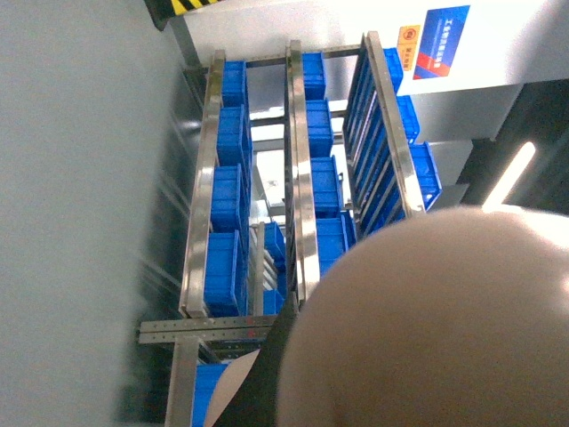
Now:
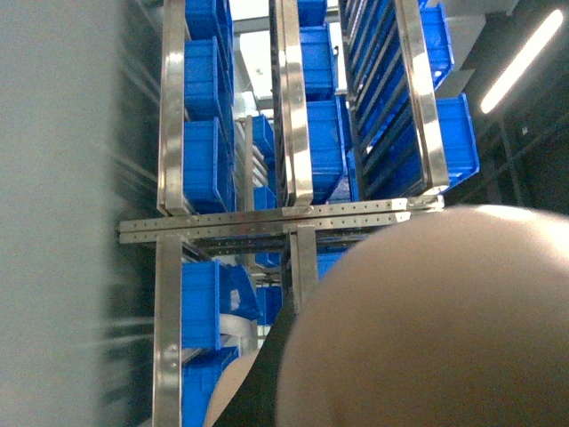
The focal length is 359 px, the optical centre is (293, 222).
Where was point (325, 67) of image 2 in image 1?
[332, 189]
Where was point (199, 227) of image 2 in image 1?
[215, 329]
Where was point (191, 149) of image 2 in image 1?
[213, 257]
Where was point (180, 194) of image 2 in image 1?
[201, 297]
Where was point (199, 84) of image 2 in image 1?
[224, 202]
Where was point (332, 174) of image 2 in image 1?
hidden
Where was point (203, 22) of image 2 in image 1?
[230, 152]
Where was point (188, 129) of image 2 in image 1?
[212, 239]
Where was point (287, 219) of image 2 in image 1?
hidden
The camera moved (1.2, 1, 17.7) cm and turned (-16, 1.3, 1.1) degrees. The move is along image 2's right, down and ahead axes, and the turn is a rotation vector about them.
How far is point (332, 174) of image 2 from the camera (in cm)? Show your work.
Match in image 1: hidden, so can't triangulate
Depth by eye ~ 155.7 cm
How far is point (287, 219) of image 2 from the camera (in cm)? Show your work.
Match in image 1: hidden, so can't triangulate
Depth by eye ~ 161.4 cm
